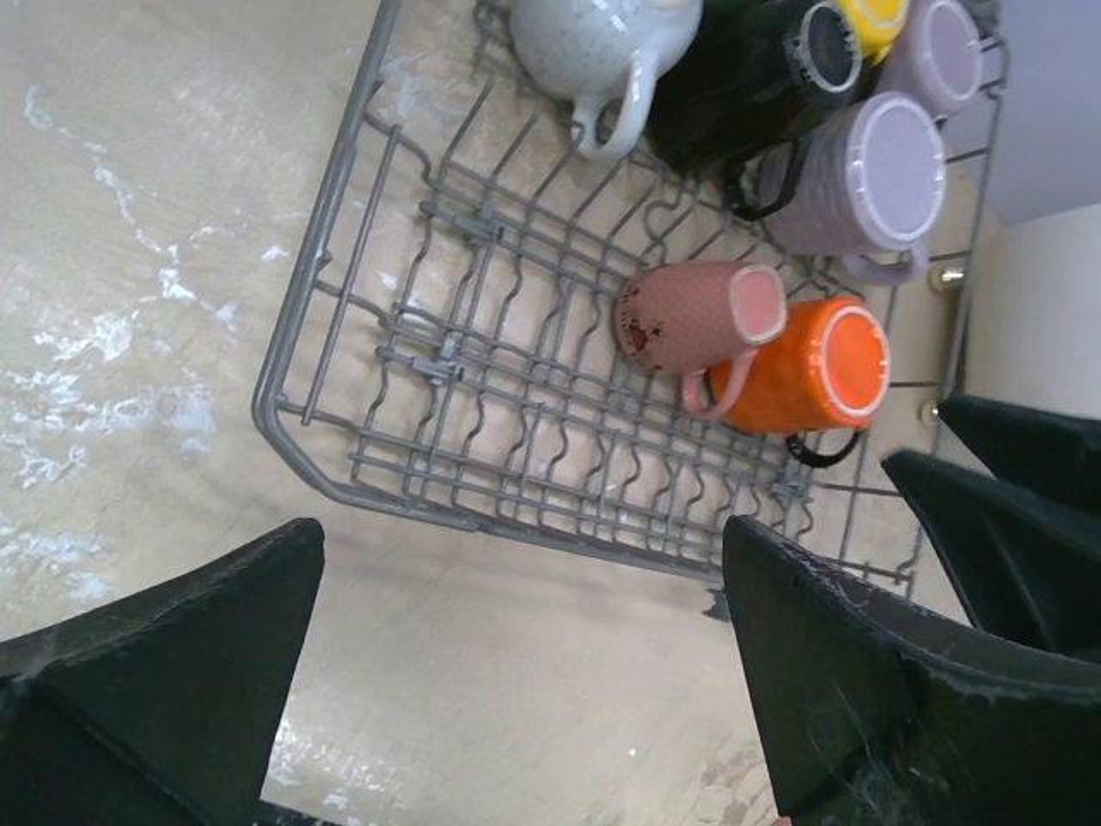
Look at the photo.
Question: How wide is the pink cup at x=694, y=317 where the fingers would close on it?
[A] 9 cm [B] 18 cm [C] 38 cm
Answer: [A]

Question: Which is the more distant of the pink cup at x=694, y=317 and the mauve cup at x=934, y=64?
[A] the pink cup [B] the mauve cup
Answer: [B]

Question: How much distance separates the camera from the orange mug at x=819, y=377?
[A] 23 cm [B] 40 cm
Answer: [B]

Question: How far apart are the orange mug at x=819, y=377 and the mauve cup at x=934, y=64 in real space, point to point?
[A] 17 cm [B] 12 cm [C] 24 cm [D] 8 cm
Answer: [C]

